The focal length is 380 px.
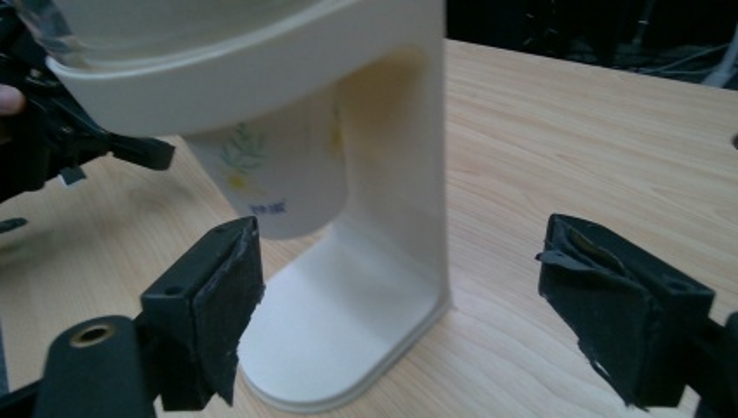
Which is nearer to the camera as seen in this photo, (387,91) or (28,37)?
(387,91)

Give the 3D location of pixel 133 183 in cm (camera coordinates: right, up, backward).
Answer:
(-25.3, 2.7, -40.4)

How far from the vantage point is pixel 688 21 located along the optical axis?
1.549 metres

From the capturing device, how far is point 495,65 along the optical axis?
47.3 centimetres

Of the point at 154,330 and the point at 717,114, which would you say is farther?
the point at 717,114

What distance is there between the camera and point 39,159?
291 mm

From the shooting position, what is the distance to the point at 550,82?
422 mm

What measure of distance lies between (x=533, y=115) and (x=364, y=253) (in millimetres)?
241

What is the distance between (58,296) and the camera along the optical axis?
299 millimetres

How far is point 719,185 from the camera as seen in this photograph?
27.8 centimetres

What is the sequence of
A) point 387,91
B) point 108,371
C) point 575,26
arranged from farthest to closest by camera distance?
point 575,26
point 387,91
point 108,371

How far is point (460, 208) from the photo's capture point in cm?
30.1

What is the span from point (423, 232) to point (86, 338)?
6.22 inches

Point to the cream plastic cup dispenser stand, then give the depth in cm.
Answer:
(383, 262), 24.9 cm

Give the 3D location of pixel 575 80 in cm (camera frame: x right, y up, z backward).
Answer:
(22.8, 14.1, -41.5)

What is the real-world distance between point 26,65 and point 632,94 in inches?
20.47

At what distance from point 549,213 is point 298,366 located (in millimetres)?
207

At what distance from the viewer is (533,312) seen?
22.8 cm
